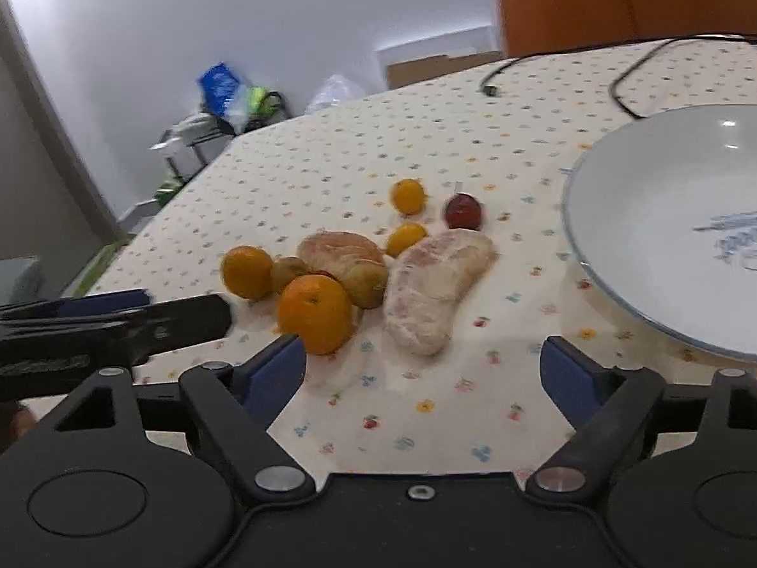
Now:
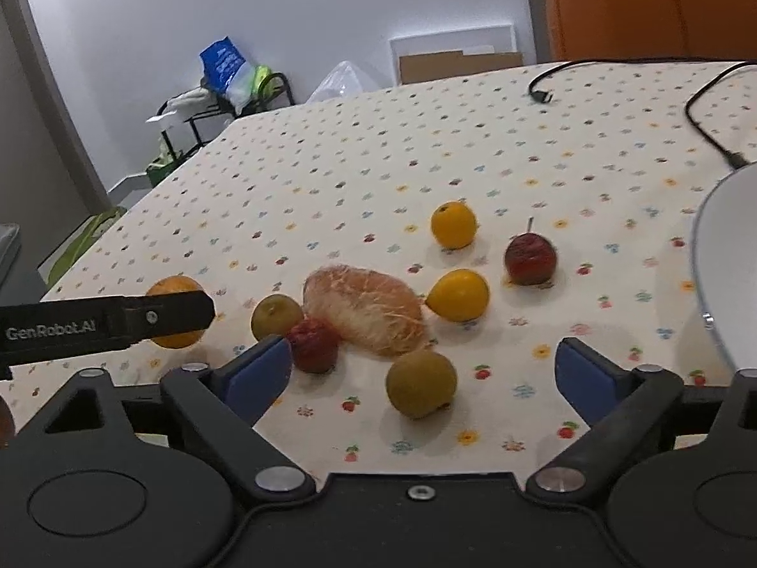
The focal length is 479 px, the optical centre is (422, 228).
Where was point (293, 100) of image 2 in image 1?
[289, 114]
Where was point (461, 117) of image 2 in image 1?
[423, 115]
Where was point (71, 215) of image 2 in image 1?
[85, 246]
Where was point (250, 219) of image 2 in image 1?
[255, 214]
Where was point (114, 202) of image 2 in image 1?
[125, 230]
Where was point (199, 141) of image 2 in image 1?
[203, 163]
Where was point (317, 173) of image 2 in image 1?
[307, 172]
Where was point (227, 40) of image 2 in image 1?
[223, 65]
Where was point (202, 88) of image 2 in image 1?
[202, 113]
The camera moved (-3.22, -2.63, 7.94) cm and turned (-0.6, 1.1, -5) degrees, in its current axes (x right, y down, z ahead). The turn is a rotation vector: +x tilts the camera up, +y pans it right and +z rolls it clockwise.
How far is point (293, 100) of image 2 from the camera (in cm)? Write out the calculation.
In image 1: (289, 114)
Lens distortion: too large to triangulate
Depth ≈ 191.2 cm
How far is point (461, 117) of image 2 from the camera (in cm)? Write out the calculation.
In image 1: (423, 115)
Lens distortion: small
Corrected for the turn = (423, 115) rotated by (0.6, -1.1, 5) degrees = (424, 110)
Shift in x = 424 − 461 = -37 px
Pixels from centre = 424 − 422 = 2 px
Depth = (focal length × move right − pixels from centre × move ahead) / shift = (479 × (-3.22) − 2 × 7.94) / (-37) = (-1542.38 − 15.88) / (-37) = -1558.26 / (-37) = 42.1 cm
